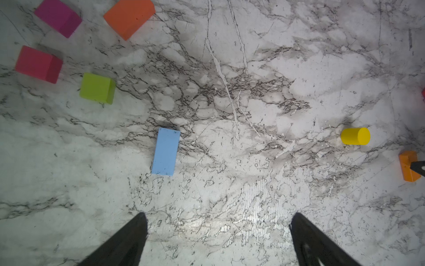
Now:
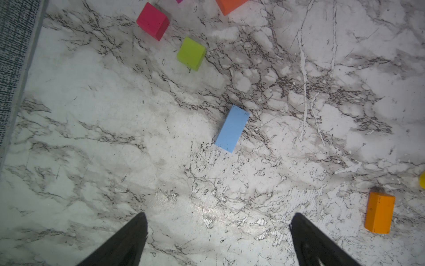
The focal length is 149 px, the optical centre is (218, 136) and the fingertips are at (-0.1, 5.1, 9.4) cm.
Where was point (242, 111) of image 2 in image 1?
[171, 131]
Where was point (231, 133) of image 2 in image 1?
[165, 156]
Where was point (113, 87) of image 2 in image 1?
[10, 151]
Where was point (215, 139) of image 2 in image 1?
[151, 167]
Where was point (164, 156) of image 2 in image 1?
[100, 205]
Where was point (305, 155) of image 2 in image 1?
[246, 151]
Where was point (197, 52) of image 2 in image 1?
[103, 85]
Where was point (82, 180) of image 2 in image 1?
out of view
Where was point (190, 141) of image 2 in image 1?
[126, 178]
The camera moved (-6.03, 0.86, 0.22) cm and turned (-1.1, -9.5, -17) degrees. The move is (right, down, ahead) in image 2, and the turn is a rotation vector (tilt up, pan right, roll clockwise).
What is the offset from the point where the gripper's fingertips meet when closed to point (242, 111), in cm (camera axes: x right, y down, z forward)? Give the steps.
In image 1: (171, 131)
Lens distortion: small
Without the rotation = (171, 131) rotated by (1.1, 9.5, 17) degrees = (200, 119)
Disparity in x = 200 - 242 = -42 px
Pixels from centre = 200 - 218 = -18 px
Depth = (focal length * move right - pixels from centre * move ahead) / disparity = (149 * (-6.03) - (-18) * 0.22) / (-42) = (-898.47 - (-3.96)) / (-42) = -894.51 / (-42) = 21.3 cm
Right of the camera ~ 3.4 cm
Down from the camera ~ -3.3 cm
From the fingertips = (right, down, depth) - fingertips = (3.4, -3.3, 21.3) - (-0.1, 5.1, 9.4) = (3.5, -8.4, 11.9) cm
Between the fingers? no
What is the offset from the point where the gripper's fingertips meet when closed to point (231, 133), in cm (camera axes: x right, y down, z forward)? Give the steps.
In image 1: (165, 156)
Lens distortion: small
Without the rotation = (165, 156) rotated by (1.1, 9.5, 17) degrees = (188, 140)
Disparity in x = 188 - 231 = -43 px
Pixels from centre = 188 - 218 = -30 px
Depth = (focal length * move right - pixels from centre * move ahead) / disparity = (149 * (-6.03) - (-30) * 0.22) / (-43) = (-898.47 - (-6.6)) / (-43) = -891.87 / (-43) = 20.7 cm
Right of the camera = (x - centre x) * depth / focal length = (231 - 218) * 20.7 / 149 = 1.8 cm
Down from the camera = (y - centre y) * depth / focal length = (133 - 136) * 20.7 / 149 = -0.4 cm
From the fingertips = (right, down, depth) - fingertips = (1.8, -0.4, 20.7) - (-0.1, 5.1, 9.4) = (1.9, -5.5, 11.3) cm
Between the fingers? no
